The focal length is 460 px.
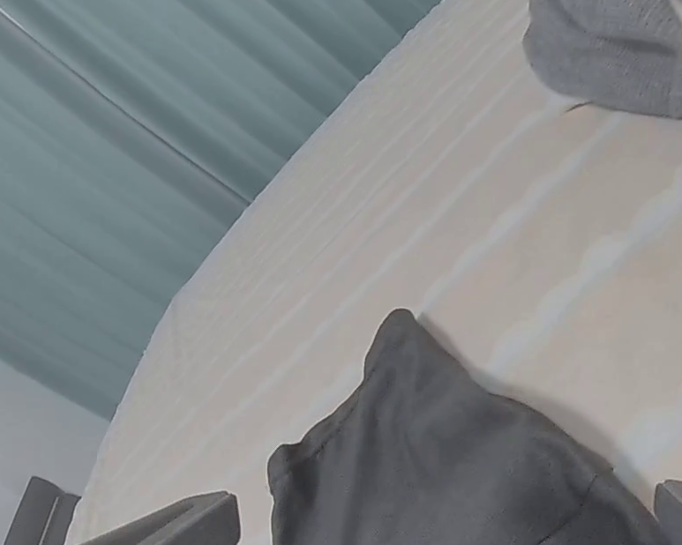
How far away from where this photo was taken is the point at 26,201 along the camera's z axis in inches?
66.07

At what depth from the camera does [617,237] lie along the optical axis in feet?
0.580

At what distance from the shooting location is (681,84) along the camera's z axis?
164 mm

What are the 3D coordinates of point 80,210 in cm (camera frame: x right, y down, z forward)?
(-101.9, -23.4, 169.5)

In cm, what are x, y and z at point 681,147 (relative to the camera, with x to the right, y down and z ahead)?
(15.6, -5.9, 17.0)

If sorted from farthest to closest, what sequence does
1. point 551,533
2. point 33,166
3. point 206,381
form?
point 33,166 → point 206,381 → point 551,533

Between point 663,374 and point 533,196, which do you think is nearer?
point 663,374

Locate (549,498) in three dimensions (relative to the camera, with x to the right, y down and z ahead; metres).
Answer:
(0.064, 0.073, 0.126)

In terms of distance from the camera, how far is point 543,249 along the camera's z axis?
21.5cm

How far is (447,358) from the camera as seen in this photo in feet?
0.688

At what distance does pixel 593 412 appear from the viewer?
14.4 cm

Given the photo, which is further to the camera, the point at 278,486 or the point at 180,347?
the point at 180,347

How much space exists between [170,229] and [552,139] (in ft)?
5.487

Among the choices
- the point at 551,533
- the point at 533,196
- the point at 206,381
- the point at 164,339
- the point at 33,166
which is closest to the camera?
the point at 551,533

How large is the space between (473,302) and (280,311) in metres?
0.299

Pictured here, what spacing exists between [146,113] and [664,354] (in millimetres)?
1645

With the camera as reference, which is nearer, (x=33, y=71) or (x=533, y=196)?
(x=533, y=196)

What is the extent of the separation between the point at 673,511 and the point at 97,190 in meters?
1.893

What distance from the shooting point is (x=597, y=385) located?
0.148 metres

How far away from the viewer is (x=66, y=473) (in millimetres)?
2105

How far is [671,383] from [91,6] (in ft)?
5.590

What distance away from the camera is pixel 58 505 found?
1.936 metres

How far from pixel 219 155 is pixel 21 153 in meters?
0.802
